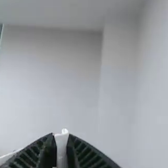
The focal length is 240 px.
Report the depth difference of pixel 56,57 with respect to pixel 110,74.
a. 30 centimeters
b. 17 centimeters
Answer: a
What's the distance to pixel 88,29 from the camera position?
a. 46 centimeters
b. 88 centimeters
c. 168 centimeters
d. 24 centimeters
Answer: c
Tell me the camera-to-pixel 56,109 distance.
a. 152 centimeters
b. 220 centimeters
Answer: a
